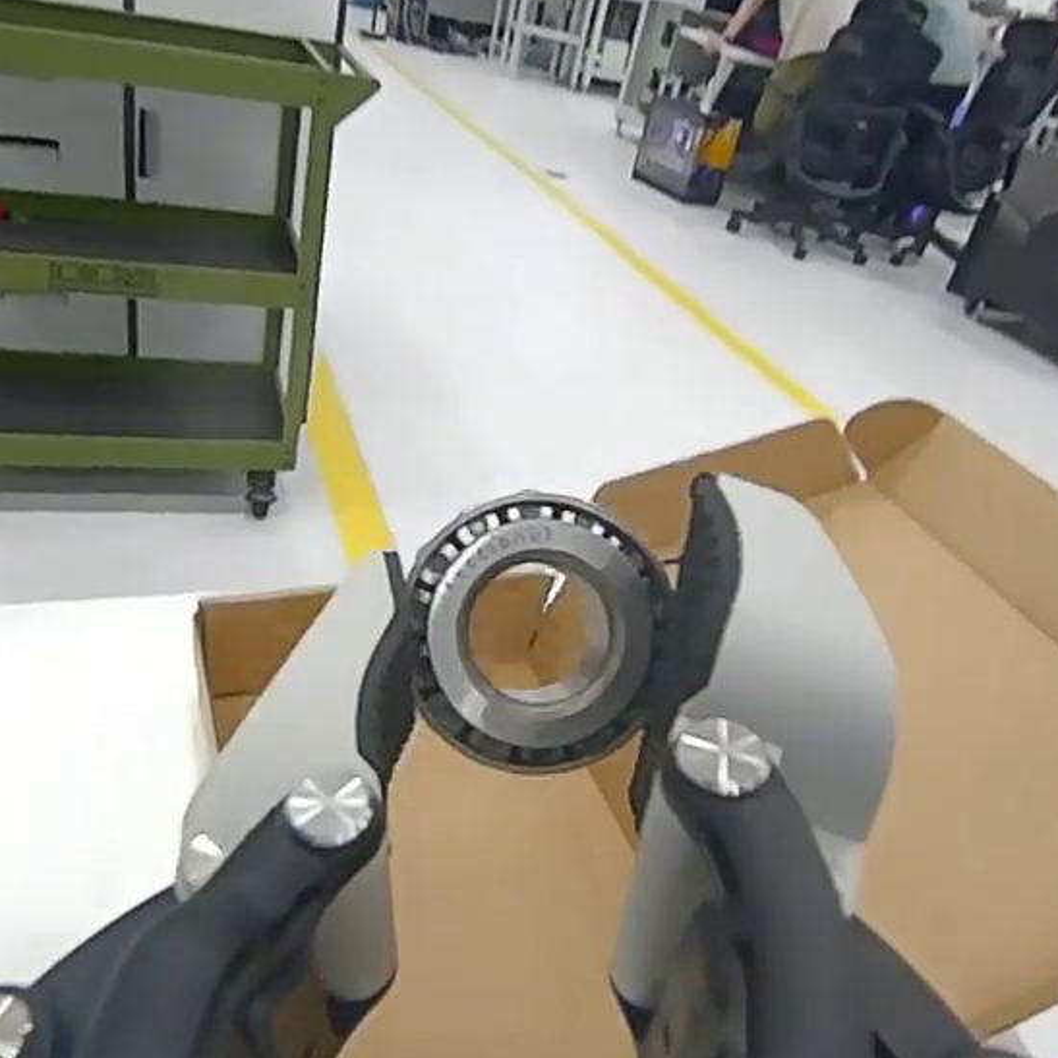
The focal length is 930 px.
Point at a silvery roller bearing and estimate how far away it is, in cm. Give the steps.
Pixel: (588, 712)
Edge pixels: (537, 496), (537, 770)
Size in the image = 770 - 496 = 274 px
Real size ≈ 3.7 cm
Distance = focal length * real size / size in the image = 930 * 3.7 / 274 = 12.6 cm
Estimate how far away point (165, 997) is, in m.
0.070
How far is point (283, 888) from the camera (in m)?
0.080
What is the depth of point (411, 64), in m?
4.913
